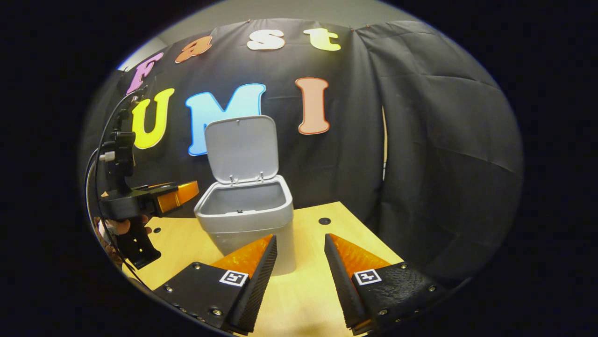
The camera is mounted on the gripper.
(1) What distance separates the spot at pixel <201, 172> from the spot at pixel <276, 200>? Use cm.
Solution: 36.6 centimetres
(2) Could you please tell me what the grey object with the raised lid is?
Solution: A small bin.
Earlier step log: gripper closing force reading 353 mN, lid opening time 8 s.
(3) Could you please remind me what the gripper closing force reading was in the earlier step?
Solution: 353 mN.
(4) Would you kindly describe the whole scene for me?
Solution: A grey bin with its lid open stands on a light wooden table, in front of a black curtain decorated with colourful letters. Two black and orange gripper fingers reach in from the bottom, and another black device with an orange tip is on the left.
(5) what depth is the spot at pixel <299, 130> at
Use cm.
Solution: 60.0 centimetres
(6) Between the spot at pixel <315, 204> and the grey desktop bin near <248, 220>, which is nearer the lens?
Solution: the grey desktop bin near <248, 220>
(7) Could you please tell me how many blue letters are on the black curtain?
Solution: One blue letter.
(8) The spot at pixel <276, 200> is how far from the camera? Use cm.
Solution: 45.6 centimetres
